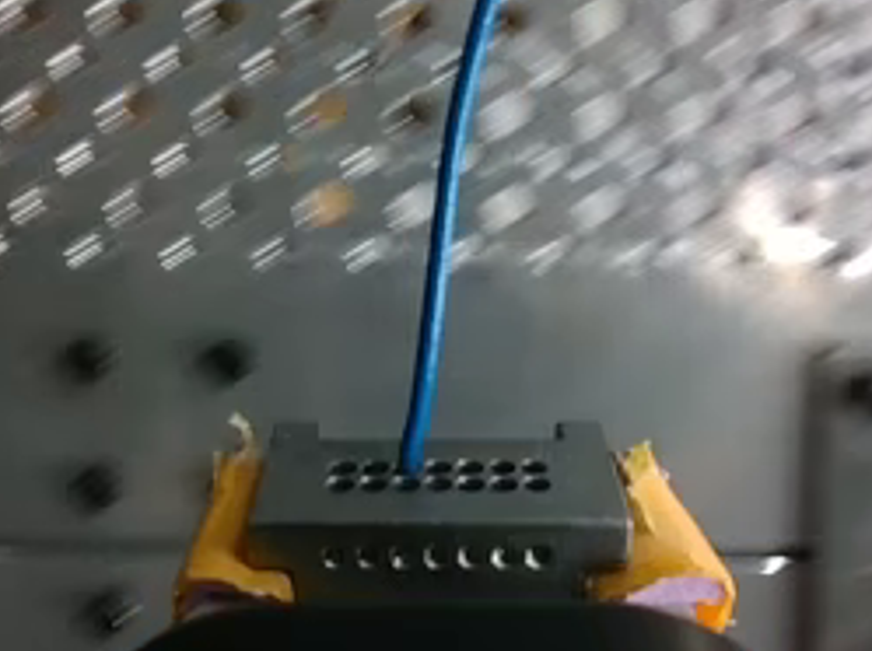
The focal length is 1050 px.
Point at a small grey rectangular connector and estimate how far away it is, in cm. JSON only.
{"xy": [492, 530], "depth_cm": 11.3}
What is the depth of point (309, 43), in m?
0.22
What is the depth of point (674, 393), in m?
0.23
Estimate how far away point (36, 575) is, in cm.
24.0
